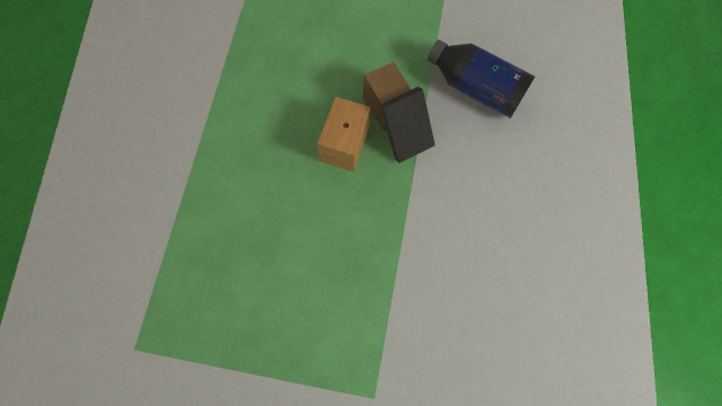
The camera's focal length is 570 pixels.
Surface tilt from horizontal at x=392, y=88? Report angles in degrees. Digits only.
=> 0
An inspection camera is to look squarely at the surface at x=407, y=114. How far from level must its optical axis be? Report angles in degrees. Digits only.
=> 36
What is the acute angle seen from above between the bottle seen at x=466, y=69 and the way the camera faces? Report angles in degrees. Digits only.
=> 62
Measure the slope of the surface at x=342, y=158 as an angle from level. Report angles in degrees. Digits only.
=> 90
